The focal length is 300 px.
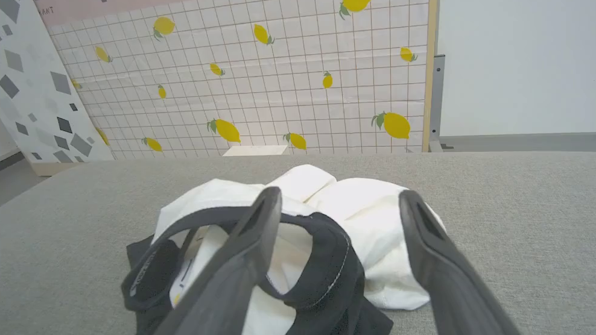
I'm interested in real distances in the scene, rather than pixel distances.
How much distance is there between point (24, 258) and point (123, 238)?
0.121 m

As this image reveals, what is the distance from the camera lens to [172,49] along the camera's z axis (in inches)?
38.19

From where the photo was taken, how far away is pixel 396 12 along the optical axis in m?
0.737

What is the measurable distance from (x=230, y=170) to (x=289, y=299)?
0.309m

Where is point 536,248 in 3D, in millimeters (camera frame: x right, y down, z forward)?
(204, 70, 232)

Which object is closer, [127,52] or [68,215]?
[68,215]

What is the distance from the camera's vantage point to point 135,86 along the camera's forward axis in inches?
42.66

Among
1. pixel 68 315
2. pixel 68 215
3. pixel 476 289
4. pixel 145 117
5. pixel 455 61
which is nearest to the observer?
pixel 476 289

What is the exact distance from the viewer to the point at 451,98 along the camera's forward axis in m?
0.956

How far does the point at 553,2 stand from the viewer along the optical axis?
745 millimetres

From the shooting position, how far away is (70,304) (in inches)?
11.07

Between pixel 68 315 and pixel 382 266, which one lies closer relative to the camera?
pixel 382 266

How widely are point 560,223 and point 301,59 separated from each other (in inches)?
29.90

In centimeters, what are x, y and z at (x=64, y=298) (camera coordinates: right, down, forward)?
(-21.6, 12.2, 28.9)

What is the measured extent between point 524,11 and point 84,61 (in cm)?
142.0

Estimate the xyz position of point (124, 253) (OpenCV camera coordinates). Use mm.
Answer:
(-180, 91, 326)

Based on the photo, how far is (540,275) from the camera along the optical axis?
210mm

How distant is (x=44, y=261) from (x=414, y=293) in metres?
0.386

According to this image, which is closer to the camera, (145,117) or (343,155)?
(343,155)

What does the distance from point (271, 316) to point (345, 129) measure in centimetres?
80.6

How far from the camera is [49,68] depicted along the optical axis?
1135 mm

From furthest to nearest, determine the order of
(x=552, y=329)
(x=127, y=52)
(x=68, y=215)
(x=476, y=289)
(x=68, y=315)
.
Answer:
(x=127, y=52), (x=68, y=215), (x=68, y=315), (x=552, y=329), (x=476, y=289)

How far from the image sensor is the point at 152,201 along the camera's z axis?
0.410 meters
